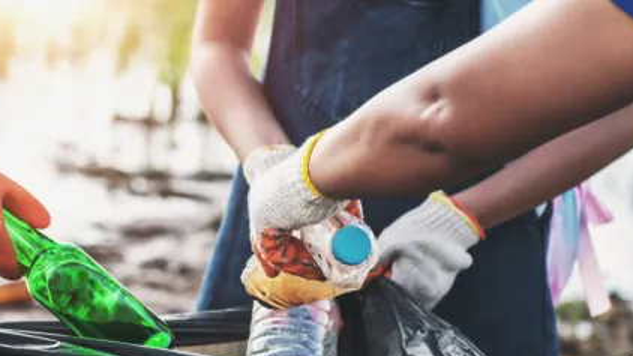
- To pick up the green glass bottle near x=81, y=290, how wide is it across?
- About 0.06 metres.
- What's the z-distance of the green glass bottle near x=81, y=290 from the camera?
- About 1.71 metres.
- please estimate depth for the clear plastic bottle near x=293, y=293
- About 1.77 metres.
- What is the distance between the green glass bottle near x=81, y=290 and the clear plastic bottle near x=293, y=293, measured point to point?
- About 0.21 metres.
